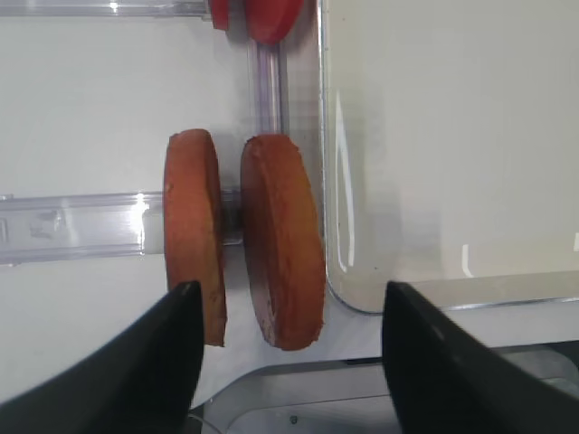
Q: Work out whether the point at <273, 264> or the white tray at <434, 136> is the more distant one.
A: The white tray at <434, 136>
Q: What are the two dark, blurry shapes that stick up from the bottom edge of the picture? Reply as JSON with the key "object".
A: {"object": "gripper fingers"}
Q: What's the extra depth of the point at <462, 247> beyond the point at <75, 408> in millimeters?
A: Roughly 206 millimetres
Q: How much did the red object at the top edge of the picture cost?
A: The photo can't show what the red object cost.
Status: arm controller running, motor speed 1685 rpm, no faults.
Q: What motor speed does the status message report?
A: 1685 rpm
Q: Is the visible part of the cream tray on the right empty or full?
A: Empty
